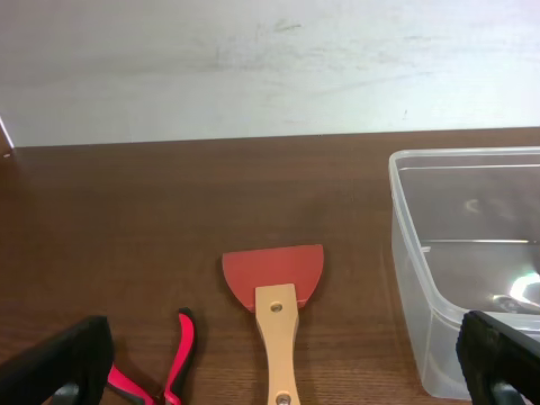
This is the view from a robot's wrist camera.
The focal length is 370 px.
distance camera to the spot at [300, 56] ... 21.8 in
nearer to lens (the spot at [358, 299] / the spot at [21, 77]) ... the spot at [358, 299]
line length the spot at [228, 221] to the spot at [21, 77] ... 18.6 in
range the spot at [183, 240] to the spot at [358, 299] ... 8.0 in
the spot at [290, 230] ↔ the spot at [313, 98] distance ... 10.7 in
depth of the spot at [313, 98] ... 23.1 in
